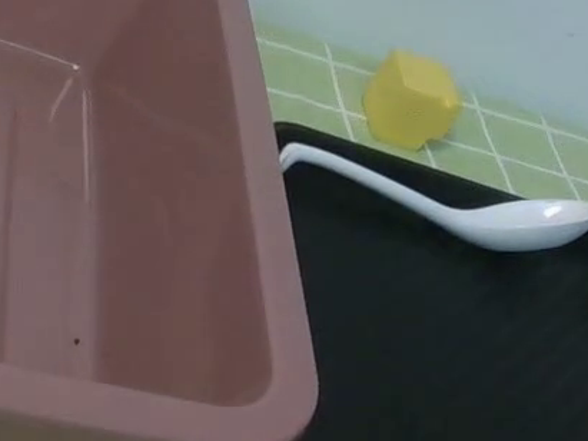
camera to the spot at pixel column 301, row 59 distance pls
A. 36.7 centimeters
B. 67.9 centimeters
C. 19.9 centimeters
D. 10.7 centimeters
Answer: B
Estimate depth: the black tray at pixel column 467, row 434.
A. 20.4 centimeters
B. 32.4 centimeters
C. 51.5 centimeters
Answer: C
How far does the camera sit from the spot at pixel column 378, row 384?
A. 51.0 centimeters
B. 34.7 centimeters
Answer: A
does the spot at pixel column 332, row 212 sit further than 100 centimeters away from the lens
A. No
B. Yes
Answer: A
